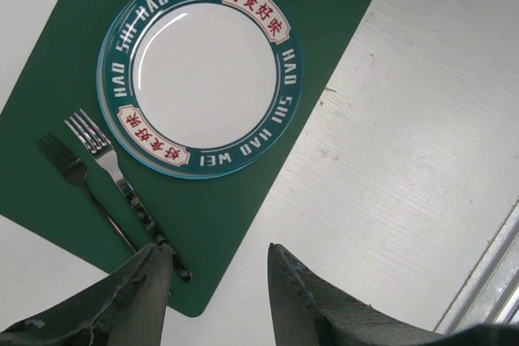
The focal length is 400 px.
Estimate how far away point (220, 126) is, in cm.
40.9
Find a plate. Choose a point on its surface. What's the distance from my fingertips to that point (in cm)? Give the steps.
Where the fingertips would meet: at (216, 251), depth ≈ 14.9 cm
Plate: at (200, 60), depth ≈ 40.6 cm
Ahead = object depth − fingertip depth = 40.6 − 14.9 = 25.7 cm
Right of the fingertips ≈ -2.0 cm
Down from the fingertips ≈ -16.4 cm
Total distance = √(ahead² + right² + down²) = √(25.7² + (-2.0)² + (-16.4)²) = 30.6 cm
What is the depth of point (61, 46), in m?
0.414
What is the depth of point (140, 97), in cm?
41.0
